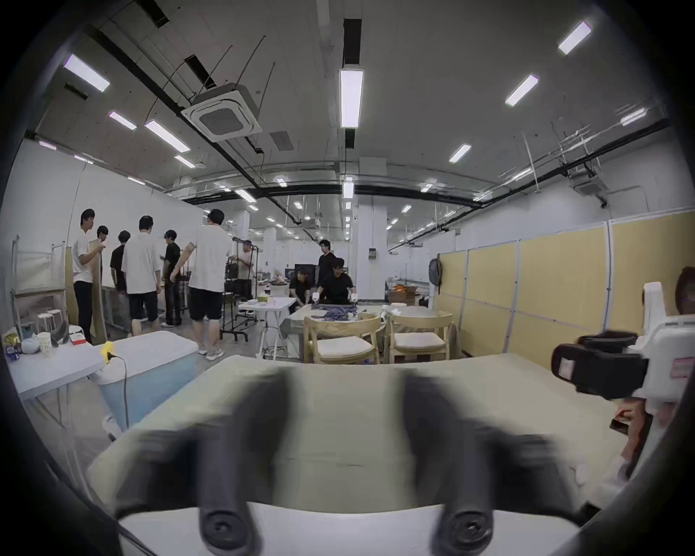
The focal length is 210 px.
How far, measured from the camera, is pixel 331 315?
231.9 centimetres

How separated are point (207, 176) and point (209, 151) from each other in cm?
195.6

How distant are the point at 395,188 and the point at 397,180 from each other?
1.070 meters

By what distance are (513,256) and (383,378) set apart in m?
1.690

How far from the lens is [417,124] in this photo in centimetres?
453.1

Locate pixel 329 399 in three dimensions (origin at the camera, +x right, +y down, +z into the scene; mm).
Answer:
(-78, 519, 791)

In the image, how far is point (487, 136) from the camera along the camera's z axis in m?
4.200

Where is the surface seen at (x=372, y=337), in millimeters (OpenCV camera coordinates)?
(206, 487, 1676)

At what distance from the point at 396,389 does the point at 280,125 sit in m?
6.668

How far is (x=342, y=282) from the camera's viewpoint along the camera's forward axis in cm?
348.3

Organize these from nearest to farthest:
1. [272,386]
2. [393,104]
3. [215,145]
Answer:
[272,386], [215,145], [393,104]

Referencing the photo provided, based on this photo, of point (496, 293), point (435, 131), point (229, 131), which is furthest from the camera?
point (435, 131)

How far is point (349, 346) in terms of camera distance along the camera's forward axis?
1.566 metres

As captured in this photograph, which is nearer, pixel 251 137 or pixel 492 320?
pixel 492 320

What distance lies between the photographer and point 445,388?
2.763ft

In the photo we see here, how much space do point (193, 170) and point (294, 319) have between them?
8439 millimetres

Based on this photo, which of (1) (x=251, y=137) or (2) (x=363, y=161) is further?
(2) (x=363, y=161)

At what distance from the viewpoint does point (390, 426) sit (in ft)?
2.019

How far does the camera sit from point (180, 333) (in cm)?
264.9

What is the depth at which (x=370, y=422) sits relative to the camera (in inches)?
25.18

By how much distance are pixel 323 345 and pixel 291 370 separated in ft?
1.719

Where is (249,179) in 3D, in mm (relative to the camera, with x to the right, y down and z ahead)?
(-2877, -2922, 5133)
